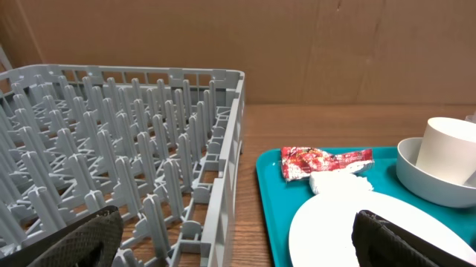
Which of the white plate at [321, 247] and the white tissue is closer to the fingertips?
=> the white plate
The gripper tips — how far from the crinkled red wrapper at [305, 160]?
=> 28.2 cm
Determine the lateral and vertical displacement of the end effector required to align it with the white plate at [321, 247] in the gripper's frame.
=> 8.9 cm to the right, 14.9 cm down
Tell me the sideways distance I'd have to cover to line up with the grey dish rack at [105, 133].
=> 16.9 cm to the left
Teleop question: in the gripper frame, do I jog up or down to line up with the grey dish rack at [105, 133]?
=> down
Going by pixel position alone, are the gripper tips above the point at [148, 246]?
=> yes
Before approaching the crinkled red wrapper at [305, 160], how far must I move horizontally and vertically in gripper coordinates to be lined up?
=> 9.9 cm to the right, 12.1 cm down
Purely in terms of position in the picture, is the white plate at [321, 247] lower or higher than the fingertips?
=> lower
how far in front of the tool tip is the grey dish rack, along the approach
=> 20.4 cm
